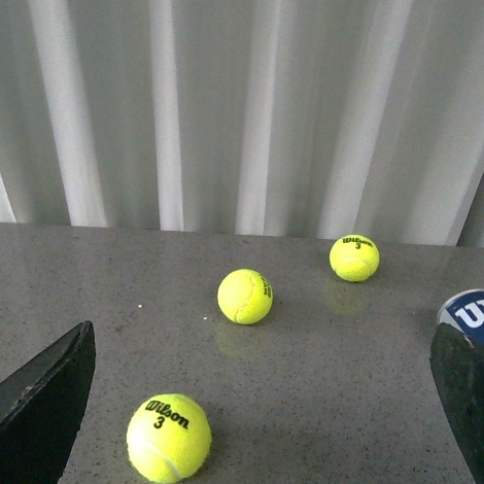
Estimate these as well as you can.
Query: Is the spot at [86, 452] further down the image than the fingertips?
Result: yes
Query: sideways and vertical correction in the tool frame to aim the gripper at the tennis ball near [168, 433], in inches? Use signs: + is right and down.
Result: [-1.9, 8.1]
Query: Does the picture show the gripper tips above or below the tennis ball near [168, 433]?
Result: above
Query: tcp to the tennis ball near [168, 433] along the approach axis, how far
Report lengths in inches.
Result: 4.9
